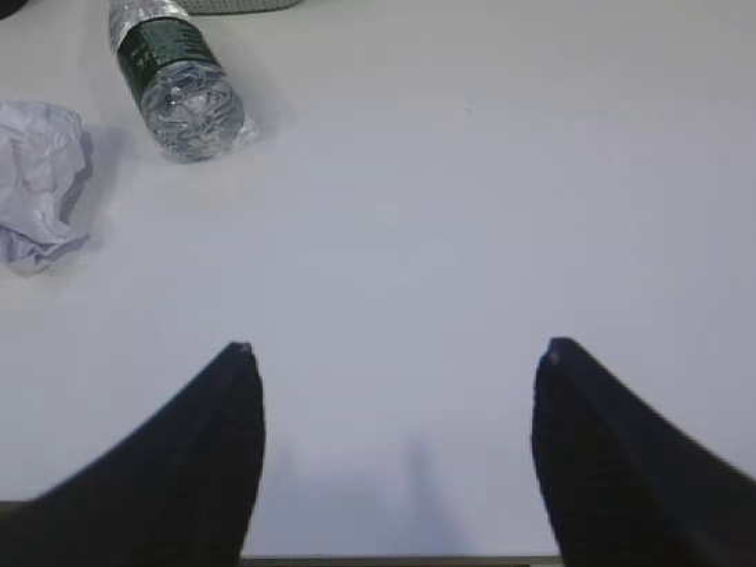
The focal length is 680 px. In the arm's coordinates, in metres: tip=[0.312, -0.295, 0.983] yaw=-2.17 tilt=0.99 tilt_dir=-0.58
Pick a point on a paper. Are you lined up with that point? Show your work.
Paper: at (18, 150)
Where the gripper would land if lowered vertically: (406, 535)
Error right in the image ≈ -0.213 m
Error up in the image ≈ 0.198 m
Image right, in the arm's axes = (cos(yaw), sin(yaw)) = (cos(-2.17), sin(-2.17)) = (-0.564, -0.826)
Image up, in the arm's axes = (-sin(yaw), cos(yaw)) = (0.826, -0.564)
Move = error right · image right + error up · image up = -0.213 · (-0.564, -0.826) + 0.198 · (0.826, -0.564) = (0.284, 0.064) m
Target = tip + move = (0.312, -0.295) + (0.284, 0.064) = (0.596, -0.231) m
Length of the move = √(0.284² + 0.064²) = 0.291 m
Lined up (within 0.02 m)? 0.291 ≥ 0.02, so no
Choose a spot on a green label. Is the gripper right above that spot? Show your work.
Green label: at (159, 42)
Where the gripper would land if lowered vertically: (406, 535)
Error right in the image ≈ -0.148 m
Error up in the image ≈ 0.282 m
Image right, in the arm's axes = (cos(yaw), sin(yaw)) = (cos(-2.17), sin(-2.17)) = (-0.564, -0.826)
Image up, in the arm's axes = (-sin(yaw), cos(yaw)) = (0.826, -0.564)
Move = error right · image right + error up · image up = -0.148 · (-0.564, -0.826) + 0.282 · (0.826, -0.564) = (0.316, -0.037) m
Target = tip + move = (0.312, -0.295) + (0.316, -0.037) = (0.628, -0.332) m
Length of the move = √(0.316² + (-0.037)²) = 0.318 m
Lined up (within 0.02 m)? 0.318 ≥ 0.02, so no
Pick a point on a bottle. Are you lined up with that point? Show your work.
Bottle: at (191, 105)
Where the gripper would land if lowered vertically: (406, 535)
Error right in the image ≈ -0.123 m
Error up in the image ≈ 0.235 m
Image right, in the arm's axes = (cos(yaw), sin(yaw)) = (cos(-2.17), sin(-2.17)) = (-0.564, -0.826)
Image up, in the arm's axes = (-sin(yaw), cos(yaw)) = (0.826, -0.564)
Move = error right · image right + error up · image up = -0.123 · (-0.564, -0.826) + 0.235 · (0.826, -0.564) = (0.263, -0.031) m
Target = tip + move = (0.312, -0.295) + (0.263, -0.031) = (0.575, -0.326) m
Length of the move = √(0.263² + (-0.031)²) = 0.265 m
Lined up (within 0.02 m)? 0.265 ≥ 0.02, so no
